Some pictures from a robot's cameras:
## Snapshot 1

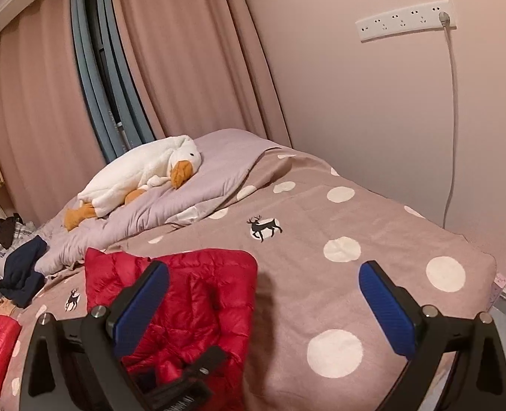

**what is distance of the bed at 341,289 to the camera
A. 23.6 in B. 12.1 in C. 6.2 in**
B

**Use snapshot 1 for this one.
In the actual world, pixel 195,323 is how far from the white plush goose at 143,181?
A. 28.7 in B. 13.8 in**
A

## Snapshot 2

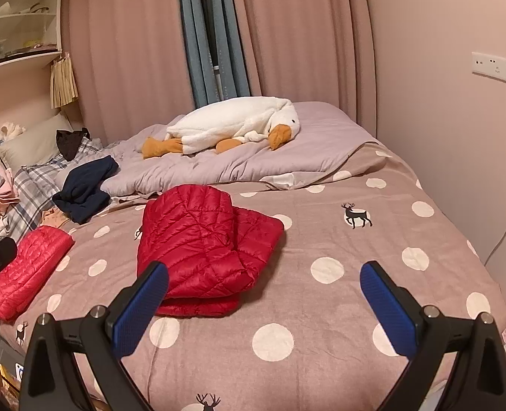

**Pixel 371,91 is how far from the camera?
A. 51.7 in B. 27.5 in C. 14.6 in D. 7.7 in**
A

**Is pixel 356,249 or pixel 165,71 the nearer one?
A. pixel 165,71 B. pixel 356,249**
B

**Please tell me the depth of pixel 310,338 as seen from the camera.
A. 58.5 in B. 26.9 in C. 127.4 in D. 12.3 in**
D

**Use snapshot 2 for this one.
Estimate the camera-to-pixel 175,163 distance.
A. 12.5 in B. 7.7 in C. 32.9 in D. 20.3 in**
C

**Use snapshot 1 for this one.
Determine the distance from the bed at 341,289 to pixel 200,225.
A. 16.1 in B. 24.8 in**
A

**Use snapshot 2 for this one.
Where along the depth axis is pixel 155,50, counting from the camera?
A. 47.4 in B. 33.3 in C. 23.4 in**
A

